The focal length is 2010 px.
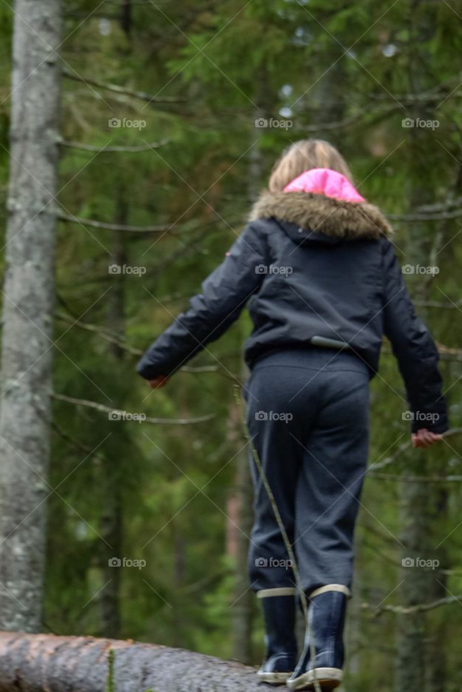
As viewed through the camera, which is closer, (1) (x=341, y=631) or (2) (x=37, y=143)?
(1) (x=341, y=631)

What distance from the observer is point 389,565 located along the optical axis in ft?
92.0

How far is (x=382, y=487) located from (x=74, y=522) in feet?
12.2

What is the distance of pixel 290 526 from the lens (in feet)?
27.5

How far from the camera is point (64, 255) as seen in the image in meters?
19.1

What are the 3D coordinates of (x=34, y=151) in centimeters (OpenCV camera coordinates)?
(-126, -124, 1280)

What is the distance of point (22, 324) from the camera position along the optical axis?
12.7 m

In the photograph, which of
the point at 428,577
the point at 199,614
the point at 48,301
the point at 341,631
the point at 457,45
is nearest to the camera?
the point at 341,631

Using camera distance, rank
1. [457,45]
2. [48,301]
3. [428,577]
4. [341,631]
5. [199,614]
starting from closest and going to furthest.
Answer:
1. [341,631]
2. [48,301]
3. [457,45]
4. [428,577]
5. [199,614]

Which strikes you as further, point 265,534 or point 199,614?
point 199,614

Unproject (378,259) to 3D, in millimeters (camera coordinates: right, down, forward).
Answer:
(647, -379, 8791)

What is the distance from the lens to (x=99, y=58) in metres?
17.5

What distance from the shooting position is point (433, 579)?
19.7m

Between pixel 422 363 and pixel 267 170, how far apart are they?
11.9 metres

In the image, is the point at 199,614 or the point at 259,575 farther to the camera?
the point at 199,614

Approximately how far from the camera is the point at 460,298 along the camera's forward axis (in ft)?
59.0

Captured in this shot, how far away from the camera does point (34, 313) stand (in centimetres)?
1269

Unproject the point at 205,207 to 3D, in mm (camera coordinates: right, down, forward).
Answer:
(-249, -1364, 19770)

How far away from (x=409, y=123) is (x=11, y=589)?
4.27 m

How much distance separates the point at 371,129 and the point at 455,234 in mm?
5805

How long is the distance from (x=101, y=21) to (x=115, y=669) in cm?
1315

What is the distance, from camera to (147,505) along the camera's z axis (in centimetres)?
2191

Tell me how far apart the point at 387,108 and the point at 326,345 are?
351 inches
